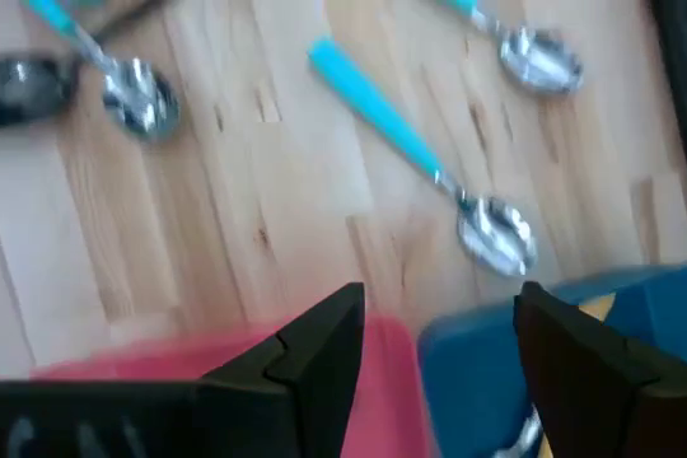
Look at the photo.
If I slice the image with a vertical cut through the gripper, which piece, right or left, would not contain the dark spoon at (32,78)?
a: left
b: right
b
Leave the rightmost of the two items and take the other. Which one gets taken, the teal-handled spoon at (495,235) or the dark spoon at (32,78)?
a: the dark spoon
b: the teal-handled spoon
a
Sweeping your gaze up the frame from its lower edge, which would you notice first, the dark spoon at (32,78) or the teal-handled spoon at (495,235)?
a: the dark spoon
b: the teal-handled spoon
b
